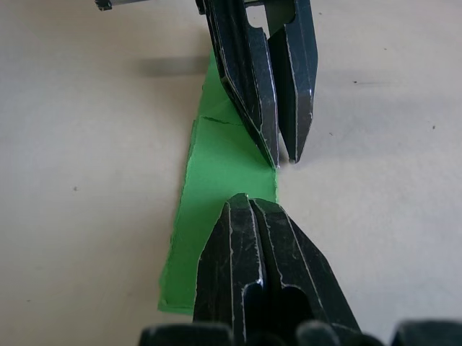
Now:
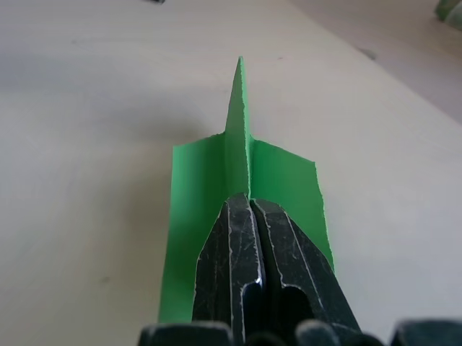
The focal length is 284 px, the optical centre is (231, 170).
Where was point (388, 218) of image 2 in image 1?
out of view
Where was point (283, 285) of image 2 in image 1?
on the gripper
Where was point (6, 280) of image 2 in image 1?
[97, 204]
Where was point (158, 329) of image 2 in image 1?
on the gripper
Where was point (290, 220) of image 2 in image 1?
on the gripper
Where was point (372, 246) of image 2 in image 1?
out of view
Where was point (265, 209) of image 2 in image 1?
on the gripper
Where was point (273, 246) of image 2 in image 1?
on the gripper
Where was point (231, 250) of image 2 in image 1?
on the gripper
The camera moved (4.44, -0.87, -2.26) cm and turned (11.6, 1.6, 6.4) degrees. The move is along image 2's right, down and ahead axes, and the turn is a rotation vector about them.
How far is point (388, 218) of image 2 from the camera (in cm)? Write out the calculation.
Match in image 1: out of view, so can't triangulate
Depth ~ 14.8 cm
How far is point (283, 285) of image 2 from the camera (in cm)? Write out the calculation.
Match in image 1: it moves with the camera, so can't triangulate
Depth ~ 5.8 cm
